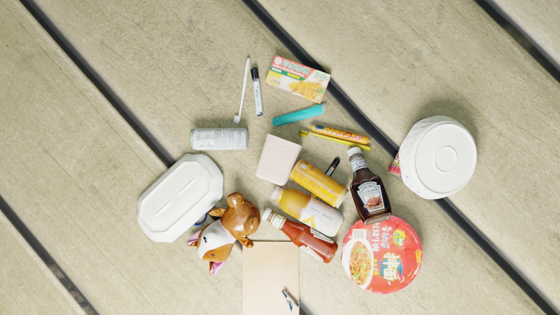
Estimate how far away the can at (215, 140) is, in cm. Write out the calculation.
Edge pixels: (190, 139), (248, 138)
Real span ≈ 15.3 cm
Apparent span = sqrt((248 - 190)^2 + (139 - 138)^2) = 58 px
Focal length ≈ 400 px
Depth = focal length * real span / apparent span = 400 * 15.3 / 58 = 105.5 cm
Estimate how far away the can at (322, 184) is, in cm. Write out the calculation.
Edge pixels: (293, 167), (343, 199)
Real span ≈ 15.1 cm
Apparent span = sqrt((343 - 293)^2 + (199 - 167)^2) = 59 px
Depth = focal length * real span / apparent span = 400 * 15.1 / 59 = 102.4 cm
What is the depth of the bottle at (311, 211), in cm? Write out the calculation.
Edge pixels: (273, 191), (340, 227)
Real span ≈ 19.2 cm
Apparent span = sqrt((340 - 273)^2 + (227 - 191)^2) = 76 px
Depth = focal length * real span / apparent span = 400 * 19.2 / 76 = 101.1 cm
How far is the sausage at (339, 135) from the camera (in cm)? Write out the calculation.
Edge pixels: (309, 126), (369, 141)
Real span ≈ 15.9 cm
Apparent span = sqrt((369 - 309)^2 + (141 - 126)^2) = 62 px
Depth = focal length * real span / apparent span = 400 * 15.9 / 62 = 102.6 cm
